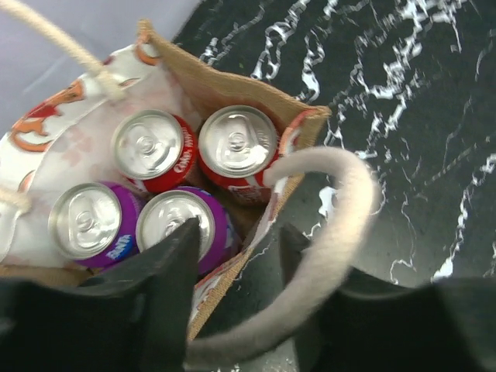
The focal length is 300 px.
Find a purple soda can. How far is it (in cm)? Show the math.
Position in the image: (94, 217)
Edges: (49, 218), (135, 229)
Size in pixels = √((135 − 49)² + (229 − 218)²) = 87 px
True size ≈ 6.0 cm
Depth = focal length × true size ÷ size in pixels = 300 × 6.0 ÷ 87 = 20.7 cm
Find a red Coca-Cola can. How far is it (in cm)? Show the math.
Position in the image: (153, 142)
Edges: (149, 110), (162, 191)
Size in pixels = √((162 − 149)² + (191 − 110)²) = 82 px
True size ≈ 6.1 cm
Depth = focal length × true size ÷ size in pixels = 300 × 6.1 ÷ 82 = 22.3 cm
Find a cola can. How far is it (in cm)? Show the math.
Position in the image: (238, 141)
Edges: (230, 192), (245, 106)
Size in pixels = √((245 − 230)² + (192 − 106)²) = 87 px
True size ≈ 6.3 cm
Depth = focal length × true size ÷ size in pixels = 300 × 6.3 ÷ 87 = 21.7 cm
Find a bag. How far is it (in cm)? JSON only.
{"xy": [57, 143], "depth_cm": 22.5}
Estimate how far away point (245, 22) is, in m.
0.371
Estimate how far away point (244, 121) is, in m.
0.215
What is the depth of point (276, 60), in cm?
35.5
